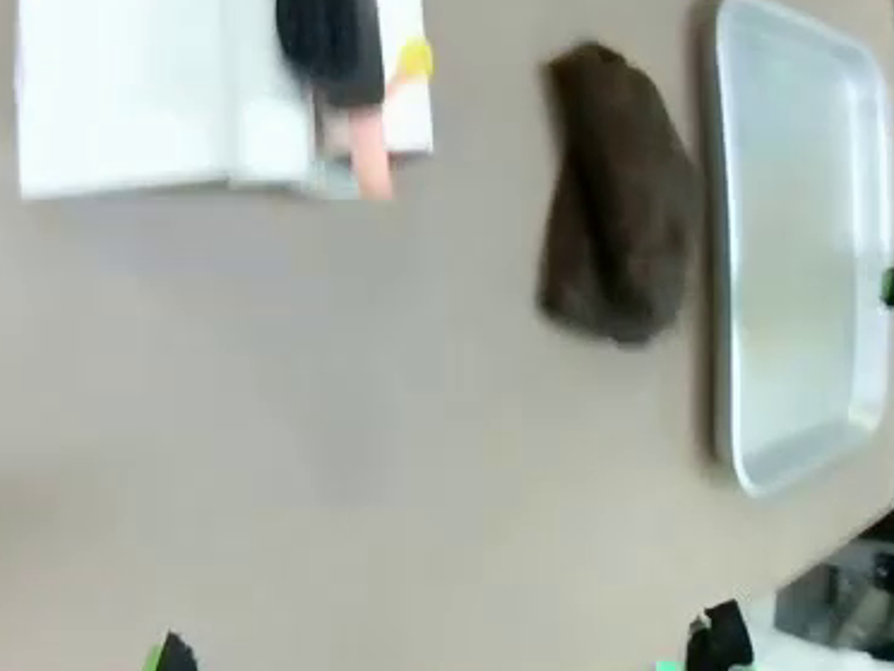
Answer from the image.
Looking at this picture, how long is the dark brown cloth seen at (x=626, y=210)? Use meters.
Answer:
About 0.156 meters
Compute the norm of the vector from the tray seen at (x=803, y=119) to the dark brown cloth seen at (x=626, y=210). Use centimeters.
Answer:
About 31.8 centimeters
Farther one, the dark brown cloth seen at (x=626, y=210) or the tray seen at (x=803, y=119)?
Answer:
The tray
